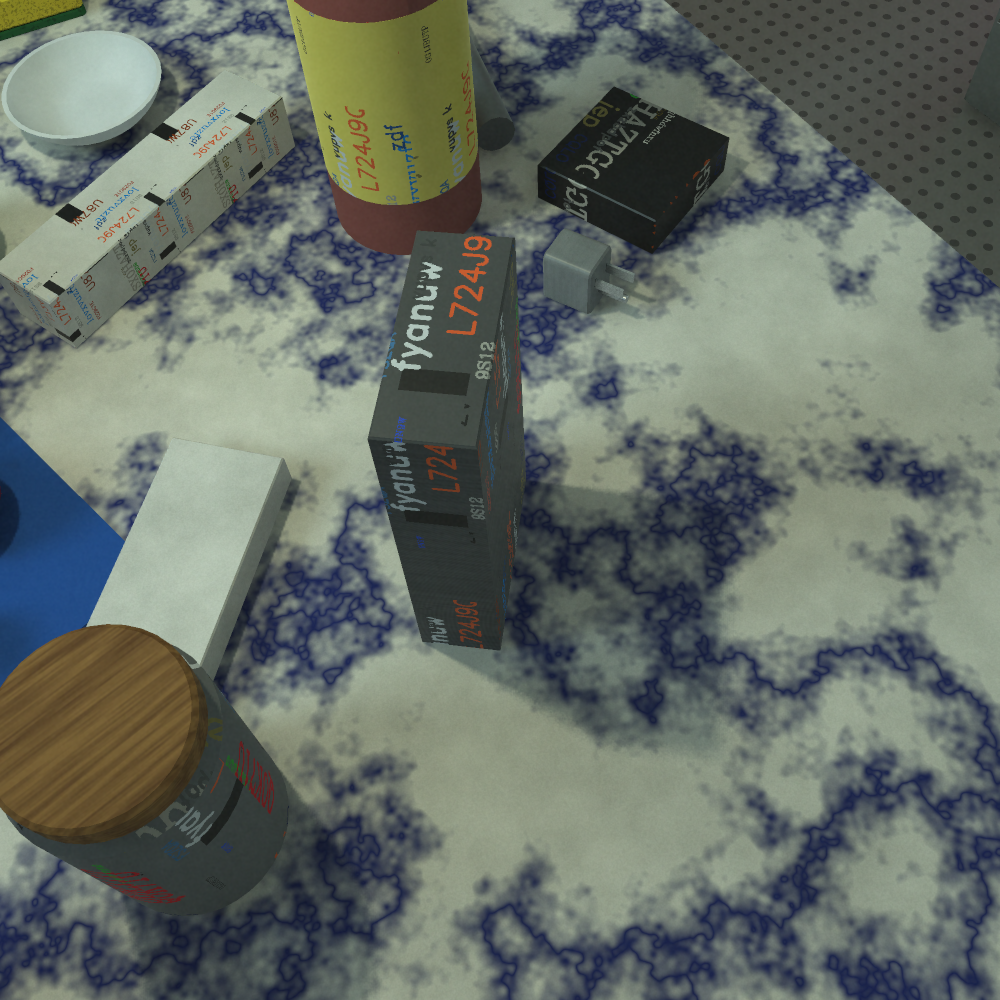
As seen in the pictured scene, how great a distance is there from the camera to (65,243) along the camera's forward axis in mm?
605

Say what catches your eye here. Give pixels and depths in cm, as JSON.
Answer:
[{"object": "plug", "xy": [581, 272], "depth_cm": 58.6}]

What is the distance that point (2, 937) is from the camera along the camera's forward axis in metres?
0.462

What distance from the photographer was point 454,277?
401 mm

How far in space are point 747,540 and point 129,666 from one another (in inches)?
11.80

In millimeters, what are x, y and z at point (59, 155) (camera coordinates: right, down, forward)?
(-279, -218, 697)

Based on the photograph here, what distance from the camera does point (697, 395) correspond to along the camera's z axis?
58.4 cm

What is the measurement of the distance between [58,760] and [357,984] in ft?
0.545

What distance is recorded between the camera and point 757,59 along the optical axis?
1.956 meters

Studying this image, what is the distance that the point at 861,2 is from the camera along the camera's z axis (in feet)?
6.629

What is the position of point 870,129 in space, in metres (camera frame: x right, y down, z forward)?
(0.625, -0.625, 1.857)

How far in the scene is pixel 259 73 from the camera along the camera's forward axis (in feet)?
2.387

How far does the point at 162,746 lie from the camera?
1.180ft

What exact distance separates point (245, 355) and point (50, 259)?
0.381 feet

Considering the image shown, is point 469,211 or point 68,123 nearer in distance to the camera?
point 469,211

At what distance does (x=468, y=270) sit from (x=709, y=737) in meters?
0.235

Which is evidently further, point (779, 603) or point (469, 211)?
point (469, 211)

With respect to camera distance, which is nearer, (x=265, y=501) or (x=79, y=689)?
(x=79, y=689)
